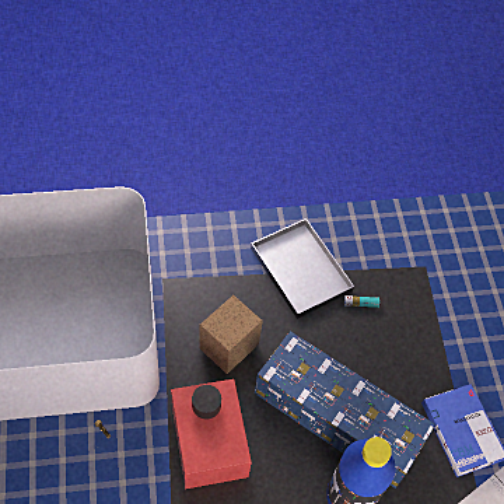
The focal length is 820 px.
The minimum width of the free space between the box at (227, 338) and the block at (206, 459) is 1.3 inches.
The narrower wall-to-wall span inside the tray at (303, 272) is 3.7 inches.
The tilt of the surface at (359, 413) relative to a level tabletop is 0°.
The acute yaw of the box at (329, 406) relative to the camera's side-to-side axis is 35°.
